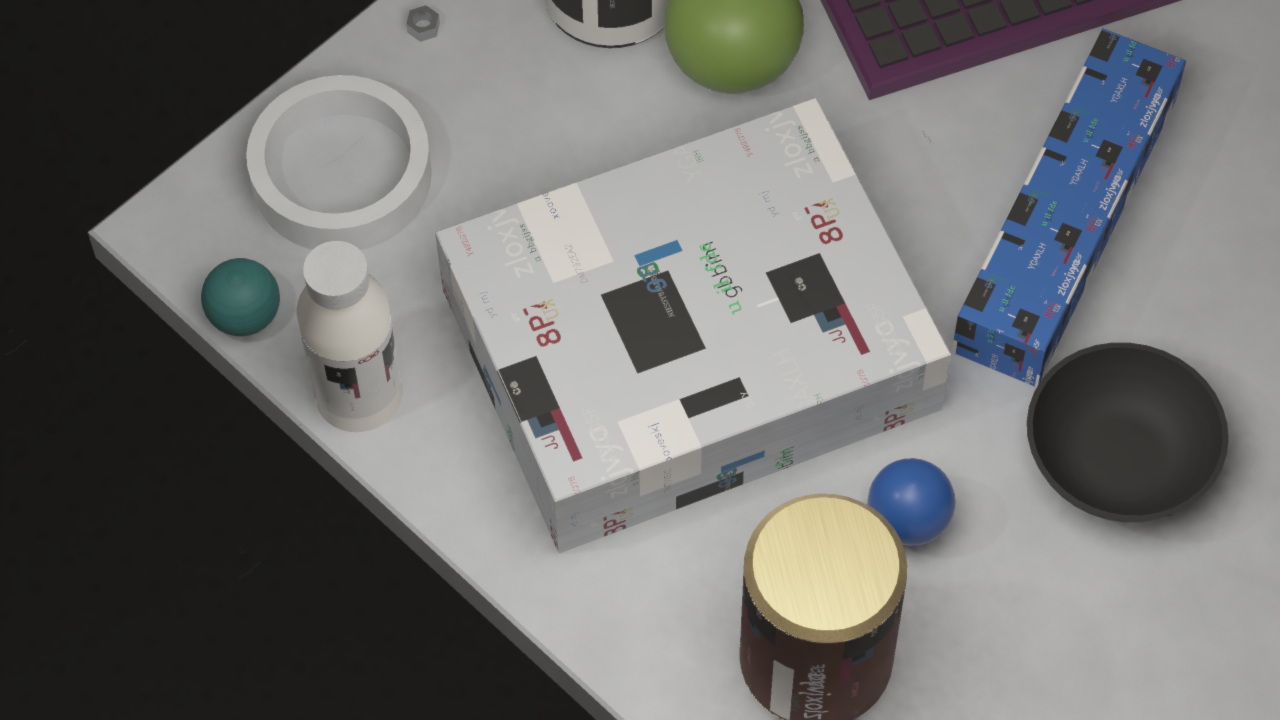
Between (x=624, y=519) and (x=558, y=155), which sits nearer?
(x=624, y=519)

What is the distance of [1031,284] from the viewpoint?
1554mm

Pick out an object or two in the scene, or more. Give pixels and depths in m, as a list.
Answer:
- nut [420, 16]: 1.678 m
- box [691, 323]: 1.522 m

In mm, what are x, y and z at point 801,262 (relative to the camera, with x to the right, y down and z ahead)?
(80, -48, 1538)

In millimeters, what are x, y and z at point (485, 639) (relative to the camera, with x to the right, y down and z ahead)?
(-118, 214, 2384)

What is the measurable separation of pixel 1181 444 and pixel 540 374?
0.322 meters

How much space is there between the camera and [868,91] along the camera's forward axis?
1647mm

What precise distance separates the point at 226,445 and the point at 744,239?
3.297 feet

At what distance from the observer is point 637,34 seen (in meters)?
1.660

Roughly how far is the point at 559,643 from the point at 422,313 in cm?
19.8

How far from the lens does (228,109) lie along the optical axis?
261.9 centimetres

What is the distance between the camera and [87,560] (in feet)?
7.936

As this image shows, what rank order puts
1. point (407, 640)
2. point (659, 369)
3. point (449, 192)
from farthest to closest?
point (407, 640) → point (449, 192) → point (659, 369)

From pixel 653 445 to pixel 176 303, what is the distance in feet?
0.907

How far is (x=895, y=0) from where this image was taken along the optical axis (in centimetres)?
166.8

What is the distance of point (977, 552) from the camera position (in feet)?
5.008

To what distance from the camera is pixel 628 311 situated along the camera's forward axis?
5.004ft

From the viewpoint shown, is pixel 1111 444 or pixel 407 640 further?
pixel 407 640
